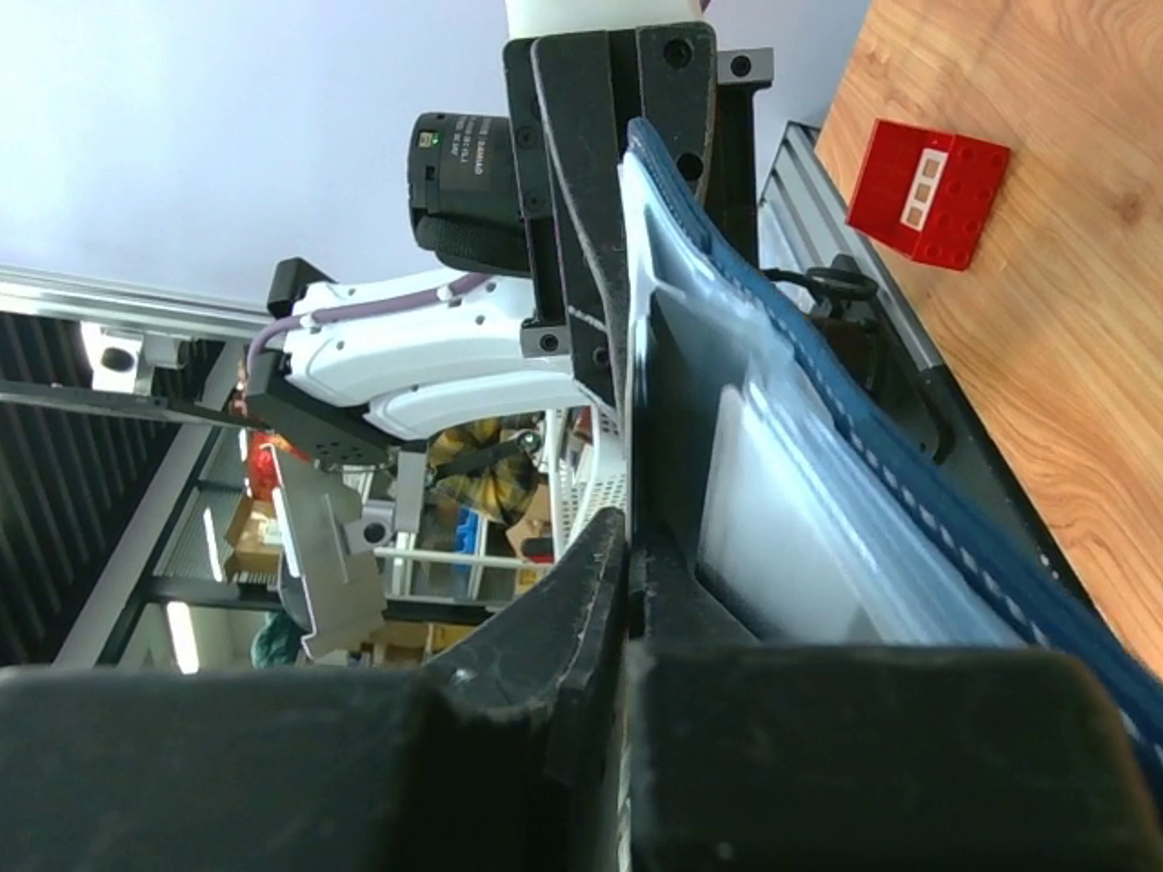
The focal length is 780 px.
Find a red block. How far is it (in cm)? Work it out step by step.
Pixel: (931, 173)
Edge pixels: (906, 254), (945, 133)
Size in pixels = sqrt((945 - 906)**2 + (254 - 133)**2) = 127 px
Actual size ~ 6.2 cm
Distance = focal length * actual size / size in pixels = 780 * 6.2 / 127 = 38.1 cm
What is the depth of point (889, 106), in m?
0.521
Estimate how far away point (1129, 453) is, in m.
0.293
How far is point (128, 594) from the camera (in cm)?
410.0
